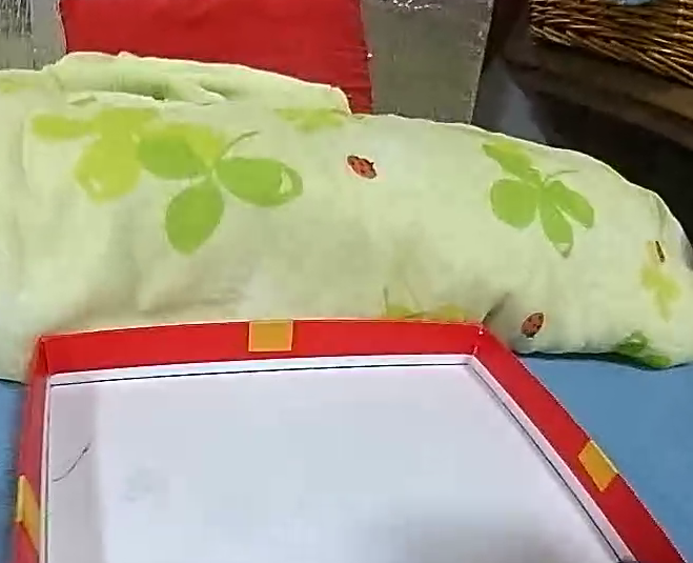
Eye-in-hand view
**How far apart are the surface at (73,547) and the surface at (27,115) in real space, point to point, in inches? A rough figure will do.**
10 inches

**How far is the surface at (385,322) located from the surface at (294,129), in inches? A rough figure will do.**
5 inches

**Straight-line distance, the surface at (307,362) to the surface at (237,116), in inches? A rough figure will do.**
6 inches

**If I'm looking through this camera, how far away is the surface at (512,53), in inches? A rough figure will do.**
39 inches

**Report the depth difference of the surface at (27,115) with respect to the surface at (73,547). Measure in inches. A rough figure will do.**
5 inches

**At what distance from the camera does the surface at (385,322) appear, in inches? A rough figure will do.**
15 inches

**What's the z-distance of the surface at (307,362) from the camera, in inches? A rough figure will do.**
14 inches

**Is the surface at (237,116) more than 10 inches from where the picture was taken?**
Yes

